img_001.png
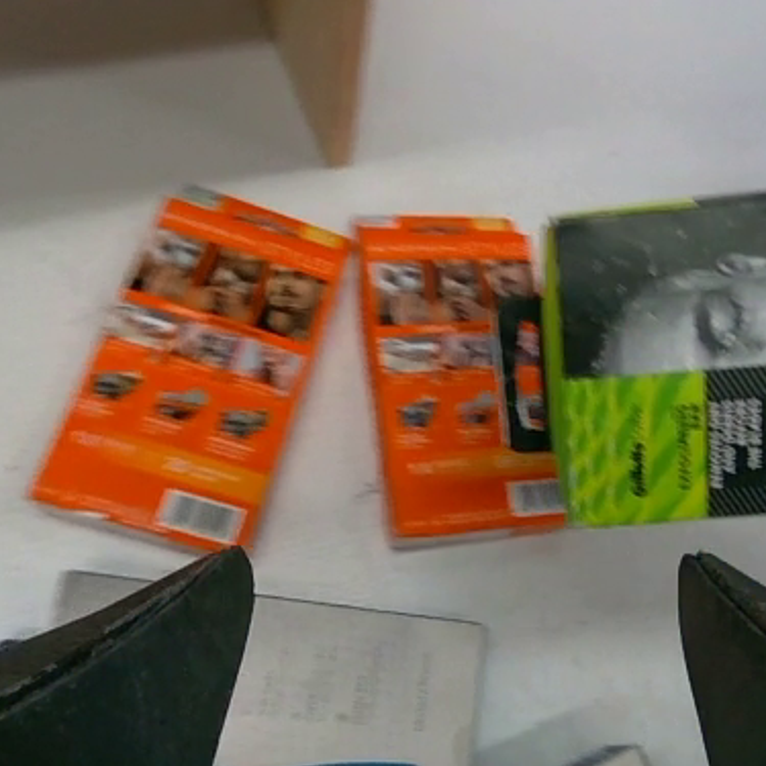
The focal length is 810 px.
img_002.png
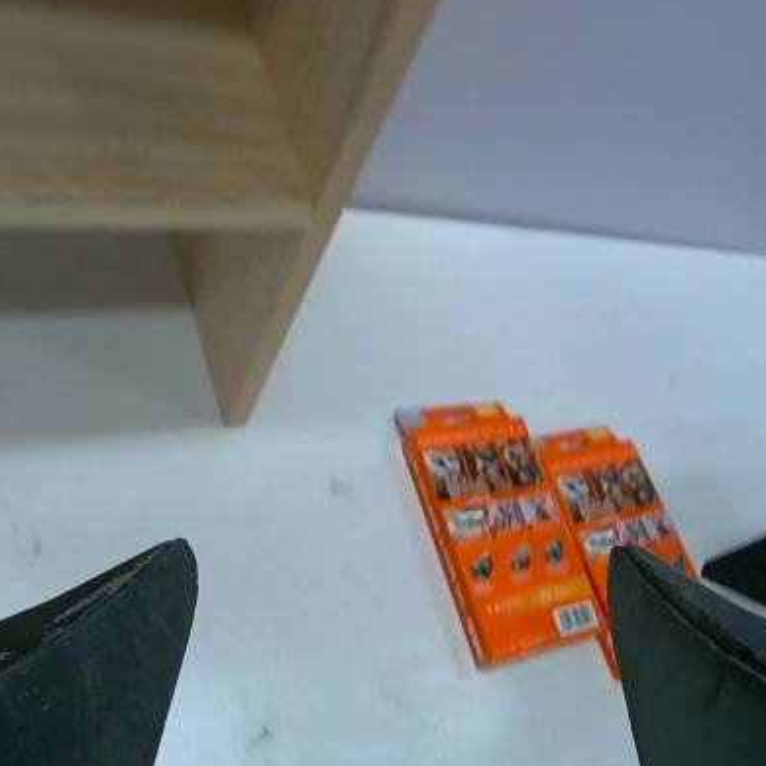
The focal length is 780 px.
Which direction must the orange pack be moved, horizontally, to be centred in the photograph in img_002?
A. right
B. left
B.
